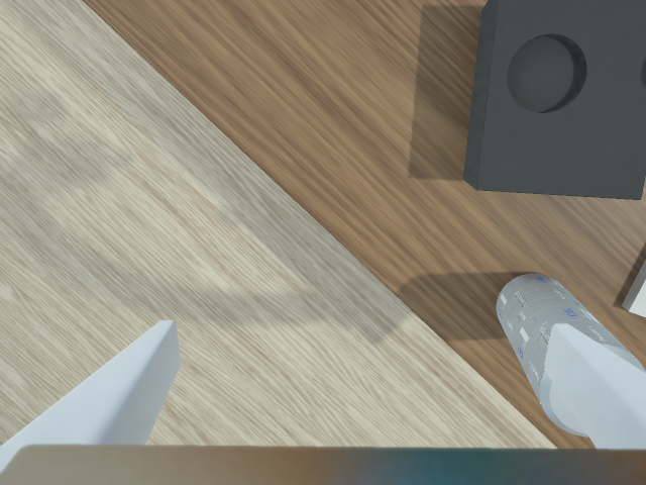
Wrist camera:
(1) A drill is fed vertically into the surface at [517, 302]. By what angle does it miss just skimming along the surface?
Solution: 0°
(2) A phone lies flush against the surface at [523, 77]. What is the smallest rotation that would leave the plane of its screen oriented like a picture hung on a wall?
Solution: 90°
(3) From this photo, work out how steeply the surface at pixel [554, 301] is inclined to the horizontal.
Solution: 90°
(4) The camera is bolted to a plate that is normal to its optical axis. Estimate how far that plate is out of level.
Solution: 16°
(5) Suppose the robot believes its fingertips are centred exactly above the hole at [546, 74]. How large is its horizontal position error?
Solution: 12 cm
